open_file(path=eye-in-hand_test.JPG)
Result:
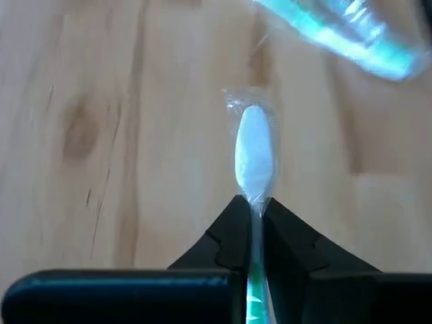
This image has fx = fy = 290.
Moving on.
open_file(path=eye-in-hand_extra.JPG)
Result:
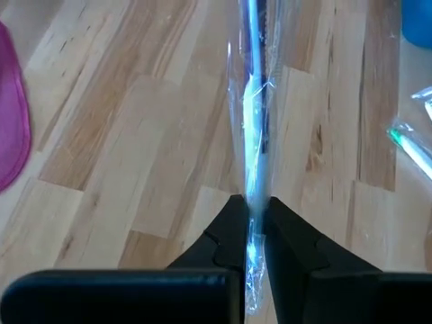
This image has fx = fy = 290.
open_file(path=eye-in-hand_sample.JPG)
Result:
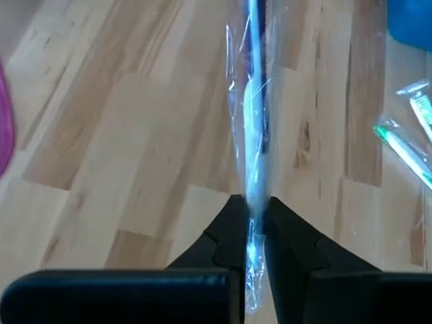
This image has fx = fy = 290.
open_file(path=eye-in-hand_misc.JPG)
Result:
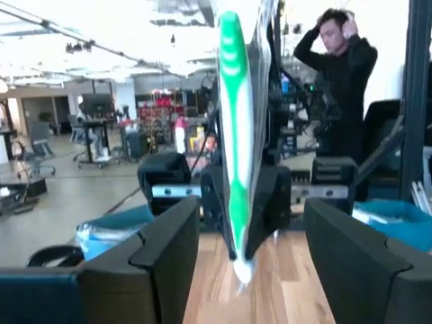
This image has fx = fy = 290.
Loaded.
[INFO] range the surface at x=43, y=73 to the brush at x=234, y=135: 6.28 m
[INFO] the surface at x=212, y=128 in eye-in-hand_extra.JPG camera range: 0.27 m
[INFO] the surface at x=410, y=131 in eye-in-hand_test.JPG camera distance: 0.19 m
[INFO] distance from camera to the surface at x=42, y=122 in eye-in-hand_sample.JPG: 0.25 m
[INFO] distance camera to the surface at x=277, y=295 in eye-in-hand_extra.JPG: 0.08 m
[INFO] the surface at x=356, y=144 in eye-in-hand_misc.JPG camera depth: 1.74 m
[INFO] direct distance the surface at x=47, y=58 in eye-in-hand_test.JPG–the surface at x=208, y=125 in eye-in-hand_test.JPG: 0.10 m
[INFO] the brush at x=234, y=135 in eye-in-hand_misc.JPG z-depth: 0.13 m
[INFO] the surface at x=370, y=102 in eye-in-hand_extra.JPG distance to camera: 0.30 m
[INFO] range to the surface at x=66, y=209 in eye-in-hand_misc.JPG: 3.77 m
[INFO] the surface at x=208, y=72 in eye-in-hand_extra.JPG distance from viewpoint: 0.29 m
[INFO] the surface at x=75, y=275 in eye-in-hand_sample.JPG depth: 0.04 m
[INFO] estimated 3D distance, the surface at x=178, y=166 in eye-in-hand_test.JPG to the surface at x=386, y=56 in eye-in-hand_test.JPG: 0.17 m
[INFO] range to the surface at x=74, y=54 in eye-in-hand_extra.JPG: 0.27 m
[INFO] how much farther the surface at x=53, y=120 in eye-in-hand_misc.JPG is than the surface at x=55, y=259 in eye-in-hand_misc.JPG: 4.96 m
